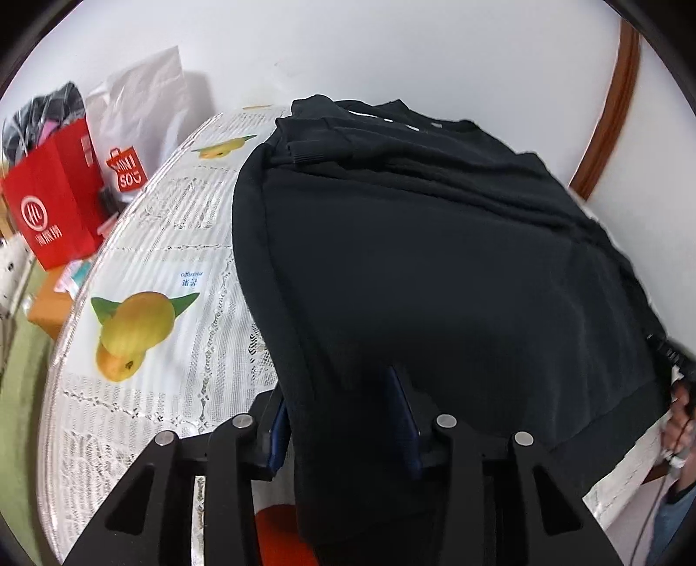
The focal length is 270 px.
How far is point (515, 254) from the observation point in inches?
7.33

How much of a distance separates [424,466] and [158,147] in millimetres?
538

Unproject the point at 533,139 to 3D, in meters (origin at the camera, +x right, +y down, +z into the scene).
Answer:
(0.474, -0.398, 0.443)

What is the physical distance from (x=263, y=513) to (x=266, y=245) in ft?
0.474

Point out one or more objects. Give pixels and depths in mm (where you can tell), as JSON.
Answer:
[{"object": "wooden stand", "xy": [48, 305]}, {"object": "red paper bag", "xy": [52, 205]}, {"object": "white shopping bag", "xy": [139, 131]}, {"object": "black sweatshirt", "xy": [435, 261], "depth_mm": 167}]

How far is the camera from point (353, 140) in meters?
0.226

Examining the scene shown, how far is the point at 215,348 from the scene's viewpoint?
0.400 feet

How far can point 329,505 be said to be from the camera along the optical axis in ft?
0.270

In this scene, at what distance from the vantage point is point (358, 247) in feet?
0.549

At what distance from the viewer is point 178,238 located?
0.165 m

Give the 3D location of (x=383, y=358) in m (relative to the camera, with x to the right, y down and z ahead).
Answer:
(0.020, 0.028, 0.126)

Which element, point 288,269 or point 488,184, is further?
point 488,184

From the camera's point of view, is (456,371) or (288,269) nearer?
(456,371)

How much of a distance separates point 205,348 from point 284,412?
6.0 centimetres

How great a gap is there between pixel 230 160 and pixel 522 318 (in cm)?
30.0

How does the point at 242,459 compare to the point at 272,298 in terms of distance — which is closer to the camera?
the point at 242,459

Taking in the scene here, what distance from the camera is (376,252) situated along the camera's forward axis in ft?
0.544

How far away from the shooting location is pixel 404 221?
18.8 cm
